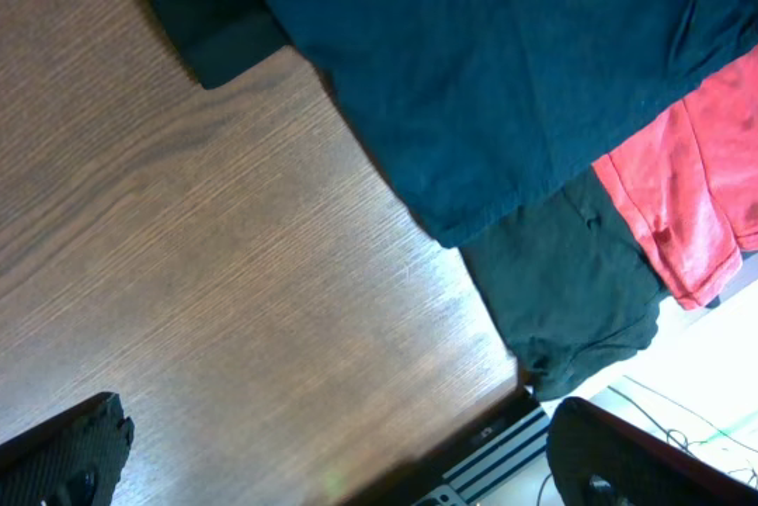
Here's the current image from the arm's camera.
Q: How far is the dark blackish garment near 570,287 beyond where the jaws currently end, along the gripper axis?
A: Around 22.8 cm
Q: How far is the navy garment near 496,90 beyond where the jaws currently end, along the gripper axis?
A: Around 20.3 cm
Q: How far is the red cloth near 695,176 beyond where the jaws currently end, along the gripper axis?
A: Around 23.9 cm
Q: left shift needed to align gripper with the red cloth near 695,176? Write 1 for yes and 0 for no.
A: 0
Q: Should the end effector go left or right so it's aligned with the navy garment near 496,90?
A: Right
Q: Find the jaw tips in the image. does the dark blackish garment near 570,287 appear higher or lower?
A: Higher
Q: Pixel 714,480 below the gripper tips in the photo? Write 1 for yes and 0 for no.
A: 1
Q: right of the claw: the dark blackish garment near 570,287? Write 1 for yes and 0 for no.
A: 1
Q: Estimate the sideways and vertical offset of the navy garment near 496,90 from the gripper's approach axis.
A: Right 9.0 cm; up 4.7 cm
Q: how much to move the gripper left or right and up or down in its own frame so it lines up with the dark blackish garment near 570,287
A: Right 17.3 cm; down 9.4 cm
